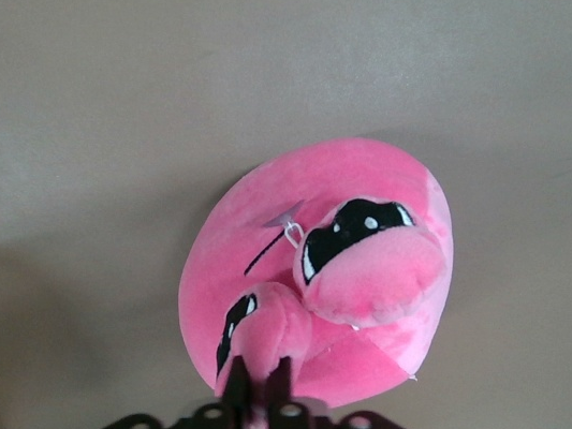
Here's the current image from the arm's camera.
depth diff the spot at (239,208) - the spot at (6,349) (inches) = -5
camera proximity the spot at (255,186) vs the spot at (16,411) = spot at (255,186)
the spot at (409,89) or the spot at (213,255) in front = spot at (213,255)
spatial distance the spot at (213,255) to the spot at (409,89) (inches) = 8
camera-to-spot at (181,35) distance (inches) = 12
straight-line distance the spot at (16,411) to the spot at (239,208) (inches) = 12
